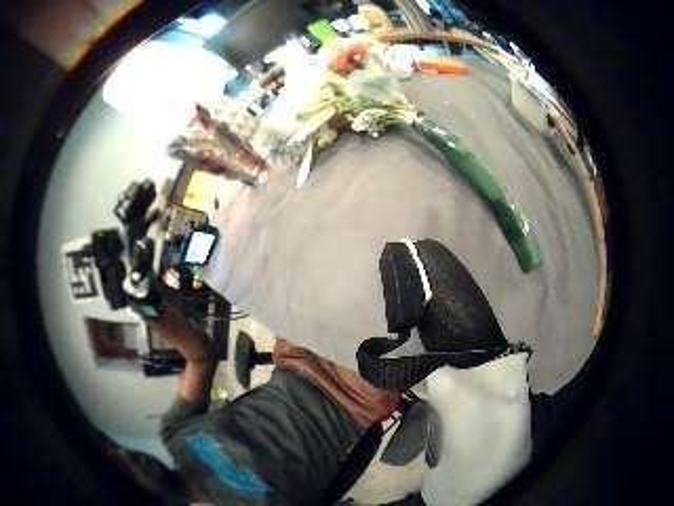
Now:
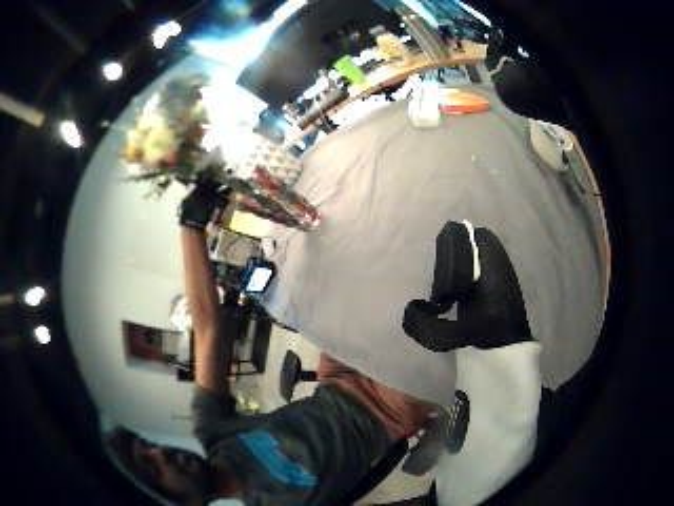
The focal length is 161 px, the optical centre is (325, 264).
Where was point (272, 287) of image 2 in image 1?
[215, 257]
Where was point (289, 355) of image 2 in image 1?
[241, 336]
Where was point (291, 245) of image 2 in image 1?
[236, 205]
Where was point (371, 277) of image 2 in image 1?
[325, 226]
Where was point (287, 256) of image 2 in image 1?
[231, 218]
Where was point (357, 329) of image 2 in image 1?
[307, 295]
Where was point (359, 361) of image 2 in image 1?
[312, 337]
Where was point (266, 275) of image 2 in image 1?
[208, 242]
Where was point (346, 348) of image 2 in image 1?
[295, 321]
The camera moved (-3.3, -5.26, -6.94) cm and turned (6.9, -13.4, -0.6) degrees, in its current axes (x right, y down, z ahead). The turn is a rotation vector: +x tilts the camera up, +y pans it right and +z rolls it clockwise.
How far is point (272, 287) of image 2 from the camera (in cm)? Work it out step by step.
In image 1: (215, 257)
Lens distortion: too large to triangulate
Depth ~ 56.8 cm
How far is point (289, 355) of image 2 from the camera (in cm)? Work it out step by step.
In image 1: (241, 336)
Lens distortion: too large to triangulate
Depth ~ 59.4 cm
